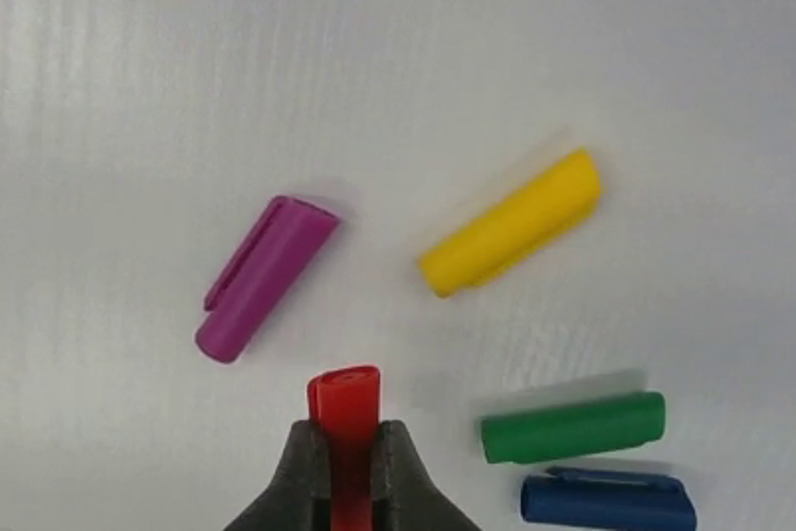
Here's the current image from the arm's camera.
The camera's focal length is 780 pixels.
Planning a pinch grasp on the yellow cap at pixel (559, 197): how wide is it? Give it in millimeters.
13 millimeters.
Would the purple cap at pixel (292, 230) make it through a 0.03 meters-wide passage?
Yes.
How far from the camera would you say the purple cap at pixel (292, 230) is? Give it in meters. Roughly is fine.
0.17 meters.
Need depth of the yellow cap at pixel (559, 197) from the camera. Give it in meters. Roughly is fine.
0.16 meters.
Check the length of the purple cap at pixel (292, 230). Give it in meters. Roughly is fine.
0.04 meters.
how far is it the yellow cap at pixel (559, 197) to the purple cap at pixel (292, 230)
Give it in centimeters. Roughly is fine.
6 centimeters.
